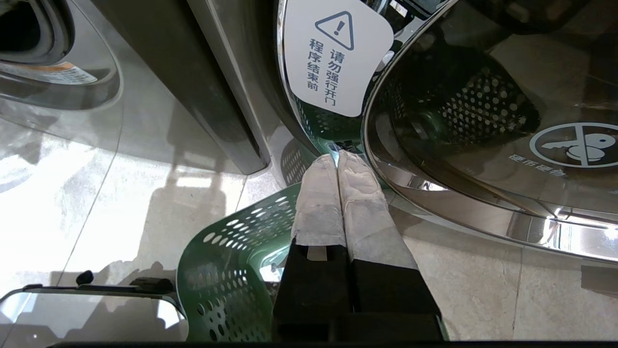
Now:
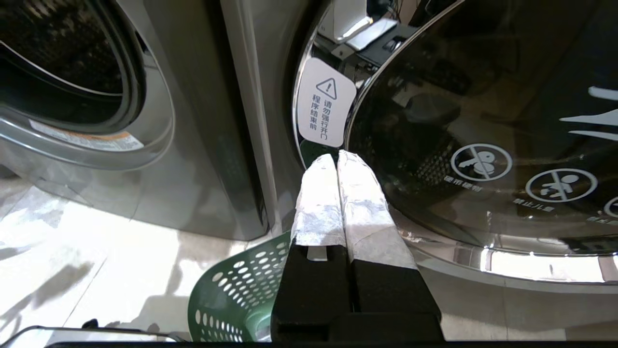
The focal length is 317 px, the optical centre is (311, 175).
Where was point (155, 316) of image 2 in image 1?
[156, 254]
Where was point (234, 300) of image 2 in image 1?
[234, 248]
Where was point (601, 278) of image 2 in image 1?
out of view
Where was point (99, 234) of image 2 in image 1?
[84, 169]
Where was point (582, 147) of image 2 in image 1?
out of view
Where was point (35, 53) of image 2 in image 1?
out of view
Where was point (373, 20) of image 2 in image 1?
out of view
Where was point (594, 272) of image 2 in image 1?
out of view
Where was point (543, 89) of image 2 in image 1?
out of view
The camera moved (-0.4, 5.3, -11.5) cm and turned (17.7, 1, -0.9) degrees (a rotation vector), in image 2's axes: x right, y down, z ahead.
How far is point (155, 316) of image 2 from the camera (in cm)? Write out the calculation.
In image 1: (156, 254)
Lens distortion: small
Corrected for the turn = (156, 254) rotated by (-17.7, -1, 0.9) degrees = (124, 369)
Shift in y = 369 - 316 = 53 px
Pixels from centre = 369 - 175 = 194 px
Depth = (focal length * move down - pixels from centre * move ahead) / shift = (317 * 5.3 - 194 * (-11.5)) / 53 = (1680.1 - (-2231)) / 53 = 3911.1 / 53 = 73.8 cm
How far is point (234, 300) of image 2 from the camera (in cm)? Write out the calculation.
In image 1: (234, 248)
Lens distortion: small
Corrected for the turn = (234, 248) rotated by (-17.7, -1, 0.9) degrees = (215, 362)
Shift in y = 362 - 300 = 62 px
Pixels from centre = 362 - 175 = 187 px
Depth = (focal length * move down - pixels from centre * move ahead) / shift = (317 * 5.3 - 187 * (-11.5)) / 62 = (1680.1 - (-2150.5)) / 62 = 3830.6 / 62 = 61.8 cm
